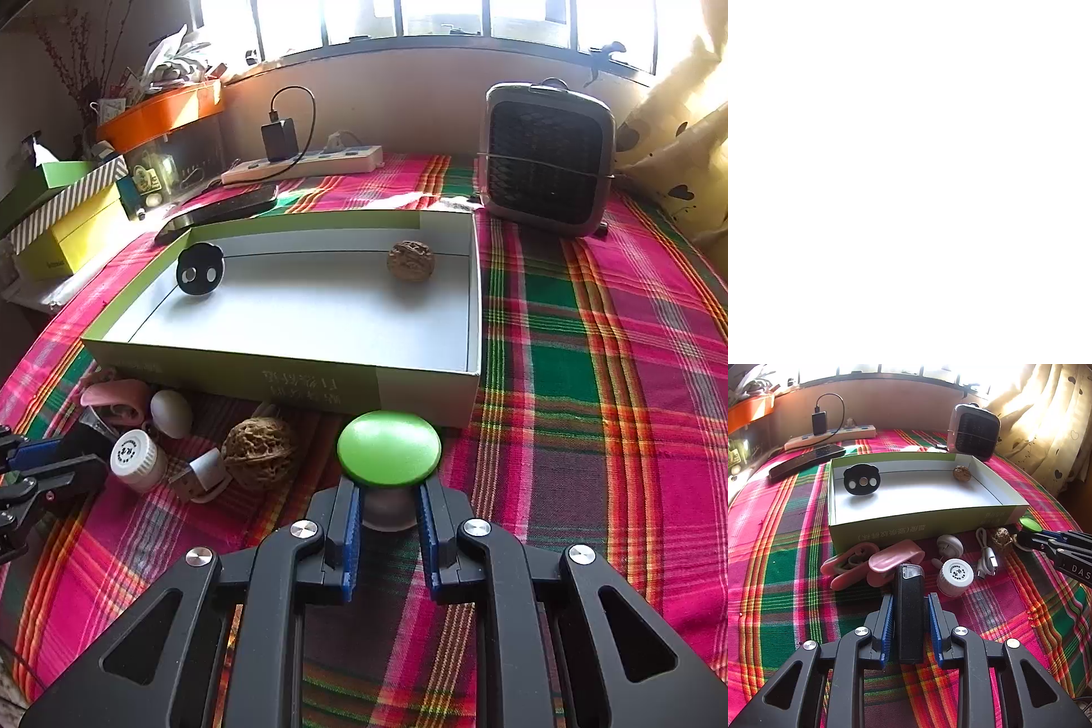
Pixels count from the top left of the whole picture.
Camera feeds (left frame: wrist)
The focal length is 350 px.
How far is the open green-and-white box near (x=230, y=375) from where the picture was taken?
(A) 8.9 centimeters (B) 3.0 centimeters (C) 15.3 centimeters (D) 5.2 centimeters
C
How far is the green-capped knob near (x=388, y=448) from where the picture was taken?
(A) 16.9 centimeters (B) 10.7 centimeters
B
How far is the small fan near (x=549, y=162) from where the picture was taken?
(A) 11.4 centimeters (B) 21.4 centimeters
B
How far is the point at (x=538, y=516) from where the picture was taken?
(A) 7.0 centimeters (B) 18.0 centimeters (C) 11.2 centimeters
C
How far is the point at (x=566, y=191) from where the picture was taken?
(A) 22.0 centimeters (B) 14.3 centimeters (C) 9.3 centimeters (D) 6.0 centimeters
A
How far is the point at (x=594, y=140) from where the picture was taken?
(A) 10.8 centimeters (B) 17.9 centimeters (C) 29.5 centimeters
B
